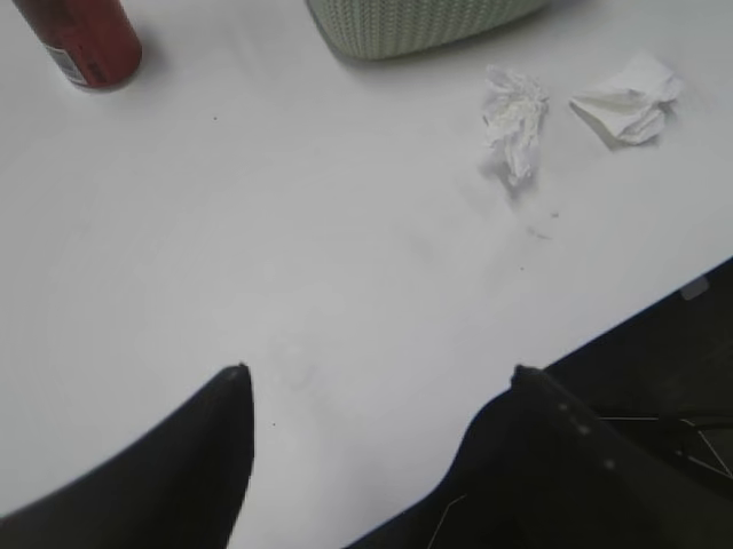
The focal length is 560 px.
By my estimate, the spot at (x=296, y=70) is 39.4cm from the camera.
A string stretched from the spot at (x=132, y=364) to the spot at (x=296, y=70) would measure 22.2cm.
Measured from the camera, the spot at (x=322, y=428) is 30.1cm away.
From the lens, the spot at (x=404, y=407) is about 30.5cm away.
The distance from the spot at (x=531, y=172) to the spot at (x=501, y=138) is 2.9cm.
The spot at (x=132, y=364) is at a depth of 31.8cm.
The spot at (x=404, y=407) lies at a distance from the spot at (x=322, y=428) of about 4.6cm.
